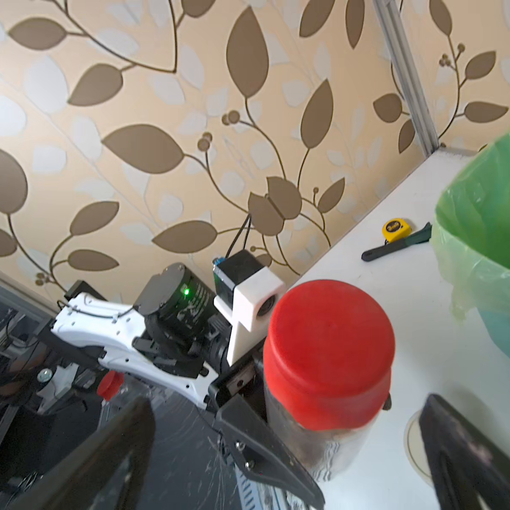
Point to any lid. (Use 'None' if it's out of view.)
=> (328, 352)
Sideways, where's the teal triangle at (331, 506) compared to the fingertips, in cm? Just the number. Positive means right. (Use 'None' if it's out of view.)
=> None
